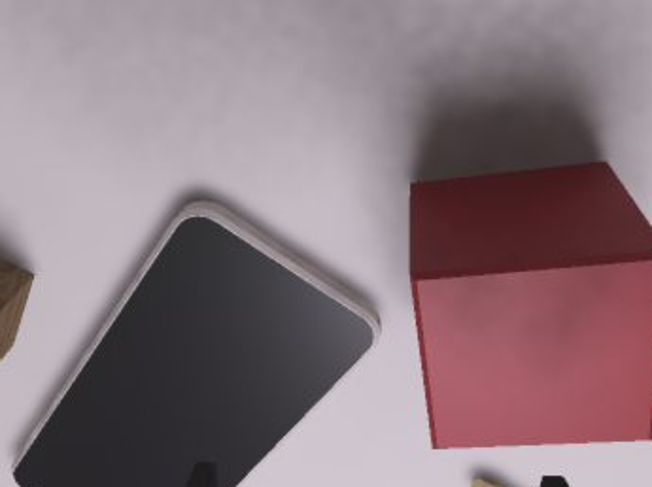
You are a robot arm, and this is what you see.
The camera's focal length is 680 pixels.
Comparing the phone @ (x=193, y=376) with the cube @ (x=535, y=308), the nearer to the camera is the cube.
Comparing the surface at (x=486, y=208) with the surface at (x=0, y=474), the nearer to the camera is the surface at (x=486, y=208).
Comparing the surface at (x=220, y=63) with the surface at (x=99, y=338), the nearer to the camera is the surface at (x=220, y=63).
